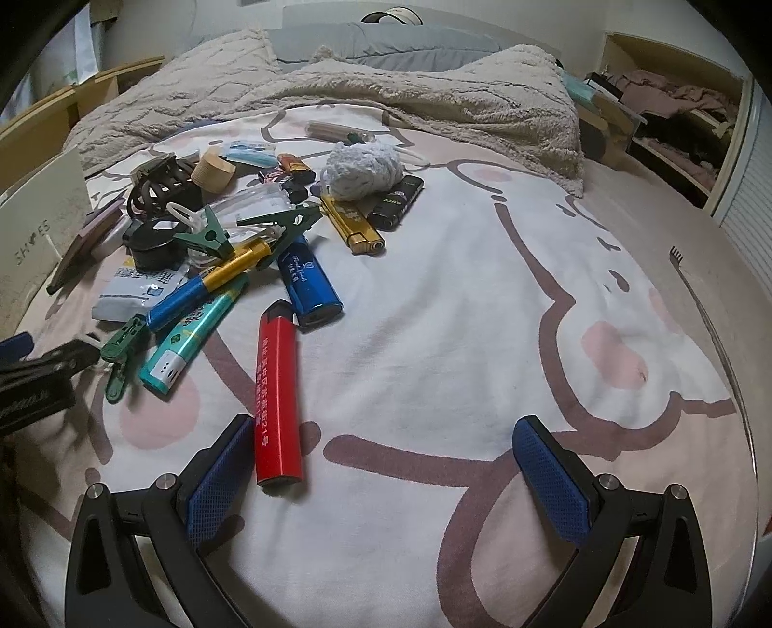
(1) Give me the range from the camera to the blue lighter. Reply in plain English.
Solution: It's about 13.4 cm away.
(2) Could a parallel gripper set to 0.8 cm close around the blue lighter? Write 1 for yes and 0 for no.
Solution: 0
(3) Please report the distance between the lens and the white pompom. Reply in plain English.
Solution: 17.6 cm, roughly.
